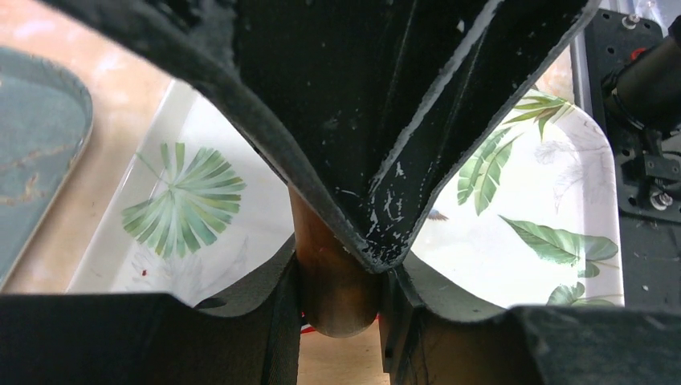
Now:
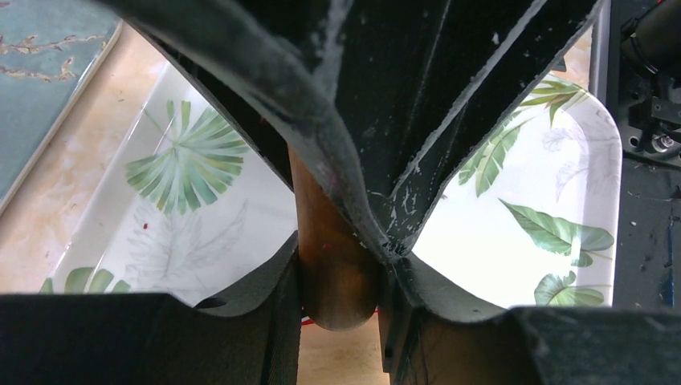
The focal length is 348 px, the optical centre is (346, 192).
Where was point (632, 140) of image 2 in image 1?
[630, 200]
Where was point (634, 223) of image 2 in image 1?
[645, 287]
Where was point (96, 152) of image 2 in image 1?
[67, 279]
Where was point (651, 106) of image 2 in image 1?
[644, 164]
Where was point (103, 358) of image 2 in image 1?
on the gripper
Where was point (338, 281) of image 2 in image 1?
moved
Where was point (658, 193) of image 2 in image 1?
[665, 252]
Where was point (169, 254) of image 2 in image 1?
hidden
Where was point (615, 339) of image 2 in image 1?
on the gripper
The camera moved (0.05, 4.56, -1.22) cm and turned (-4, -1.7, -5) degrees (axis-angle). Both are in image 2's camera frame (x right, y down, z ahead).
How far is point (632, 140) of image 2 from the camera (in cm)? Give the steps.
Match in image 1: (630, 200)
Lens distortion: small
With the camera's turn undone = (630, 200) rotated by (4, 1.7, 5) degrees = (646, 201)
Disparity in y = 201 - 140 = 61 px
Pixels from centre = 201 - 192 = 9 px
Depth = (focal length * move down - pixels from centre * move ahead) / disparity = (348 * 4.56 - 9 * (-1.22)) / 61 = (1586.88 - (-10.98)) / 61 = 1597.86 / 61 = 26.2 cm
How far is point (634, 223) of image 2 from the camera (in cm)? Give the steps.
Match in image 1: (645, 287)
Lens distortion: small
With the camera's turn undone = (645, 287) rotated by (4, 1.7, 5) degrees = (649, 290)
Disparity in y = 290 - 223 = 67 px
Pixels from centre = 290 - 192 = 98 px
Depth = (focal length * move down - pixels from centre * move ahead) / disparity = (348 * 4.56 - 98 * (-1.22)) / 67 = (1586.88 - (-119.56)) / 67 = 1706.44 / 67 = 25.5 cm
